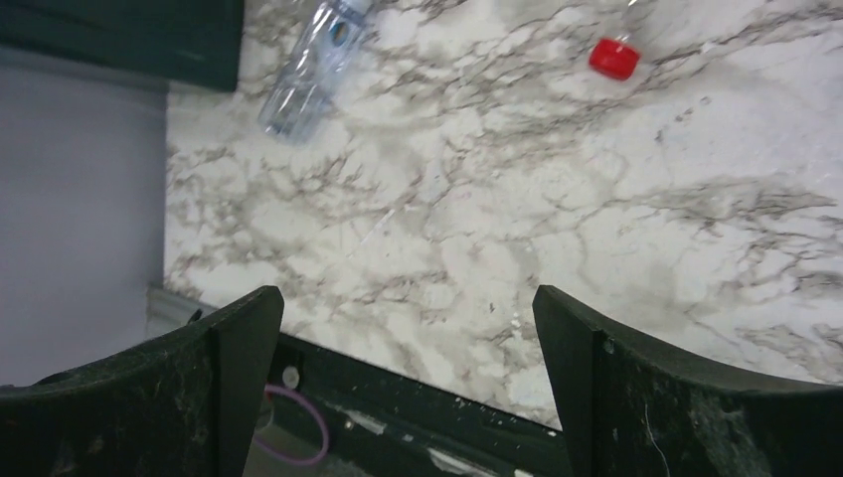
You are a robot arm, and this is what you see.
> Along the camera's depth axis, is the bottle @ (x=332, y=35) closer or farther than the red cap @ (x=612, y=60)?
Farther
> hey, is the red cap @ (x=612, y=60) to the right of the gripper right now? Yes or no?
Yes
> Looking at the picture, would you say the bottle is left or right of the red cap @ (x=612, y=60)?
Left
